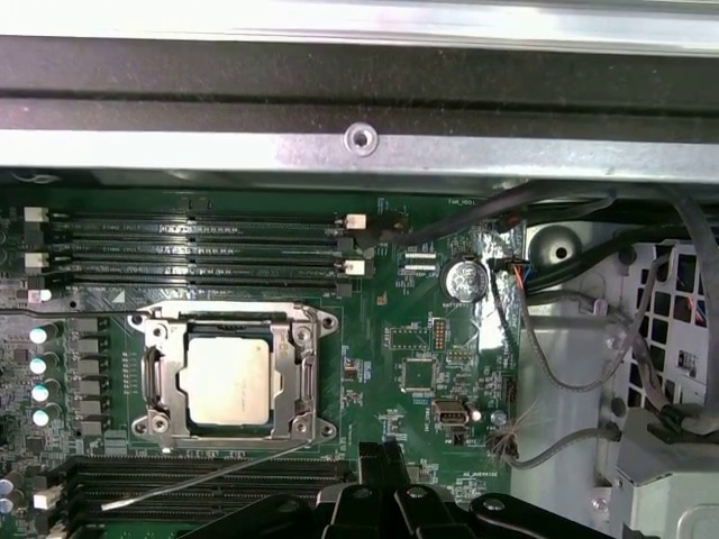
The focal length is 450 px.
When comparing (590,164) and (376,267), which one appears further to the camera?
(376,267)

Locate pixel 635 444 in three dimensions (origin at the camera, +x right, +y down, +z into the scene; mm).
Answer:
(101, 62, 161)

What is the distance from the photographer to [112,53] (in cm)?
6.4

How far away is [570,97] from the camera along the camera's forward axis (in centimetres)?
6.7

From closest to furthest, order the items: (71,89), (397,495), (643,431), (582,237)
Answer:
(71,89)
(397,495)
(643,431)
(582,237)

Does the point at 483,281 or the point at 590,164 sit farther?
the point at 483,281

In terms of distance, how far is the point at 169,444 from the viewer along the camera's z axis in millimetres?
224

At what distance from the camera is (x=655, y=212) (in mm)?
226

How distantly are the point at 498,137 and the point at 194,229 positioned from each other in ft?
0.584

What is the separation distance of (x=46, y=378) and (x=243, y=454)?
10.6cm

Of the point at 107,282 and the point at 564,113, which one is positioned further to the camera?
the point at 107,282

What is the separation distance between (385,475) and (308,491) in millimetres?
121

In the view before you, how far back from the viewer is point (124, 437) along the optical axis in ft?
0.740

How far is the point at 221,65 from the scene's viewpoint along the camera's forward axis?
65 mm

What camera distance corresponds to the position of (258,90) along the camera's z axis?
66 millimetres

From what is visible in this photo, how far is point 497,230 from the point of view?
0.219 m

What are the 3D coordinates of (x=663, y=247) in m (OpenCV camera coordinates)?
(0.147, -0.013, 0.213)

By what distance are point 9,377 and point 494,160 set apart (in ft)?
0.852

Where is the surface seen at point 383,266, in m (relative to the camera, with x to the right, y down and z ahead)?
(0.012, -0.004, 0.220)

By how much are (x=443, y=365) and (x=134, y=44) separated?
0.195 meters

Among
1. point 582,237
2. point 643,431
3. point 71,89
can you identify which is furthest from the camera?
point 582,237

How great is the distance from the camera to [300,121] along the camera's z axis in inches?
2.66
